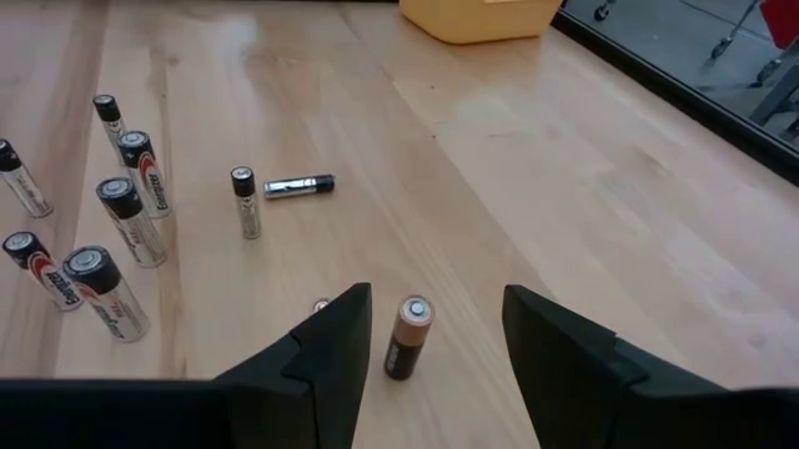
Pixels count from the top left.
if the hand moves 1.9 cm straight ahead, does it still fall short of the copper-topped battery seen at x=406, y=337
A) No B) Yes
B

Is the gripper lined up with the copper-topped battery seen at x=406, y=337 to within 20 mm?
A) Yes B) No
B

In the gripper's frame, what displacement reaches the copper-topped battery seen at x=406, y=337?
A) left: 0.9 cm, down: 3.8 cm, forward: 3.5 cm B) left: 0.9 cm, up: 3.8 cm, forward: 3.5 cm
A

